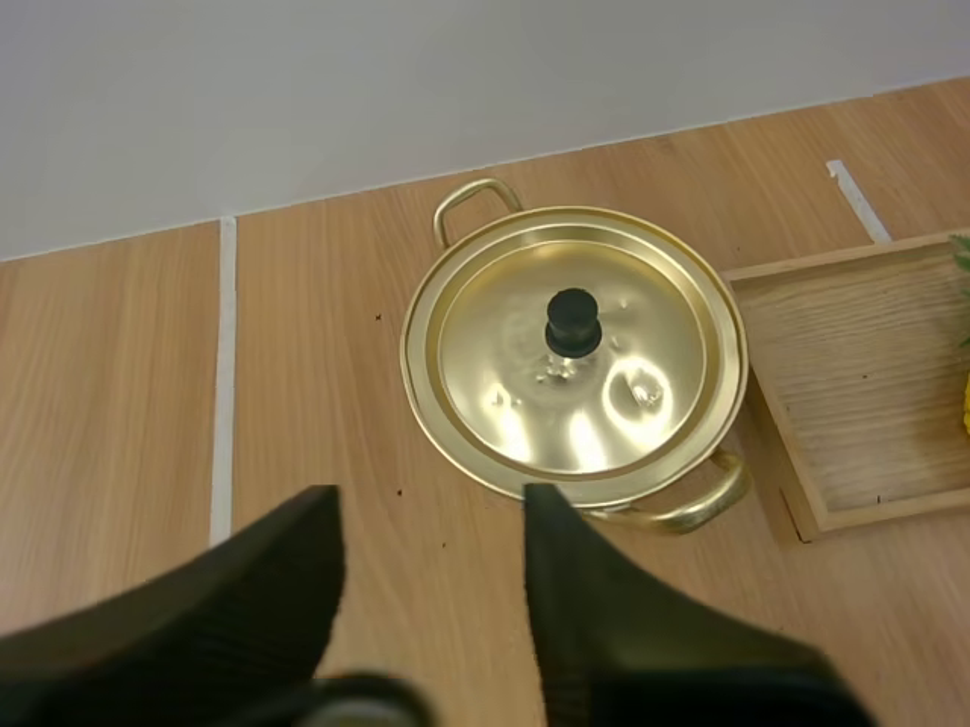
approx. length of the small knob ... 0.03 m
closest between the small knob and the tabletop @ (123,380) ... The small knob
estimated depth of the lid ... 0.28 m
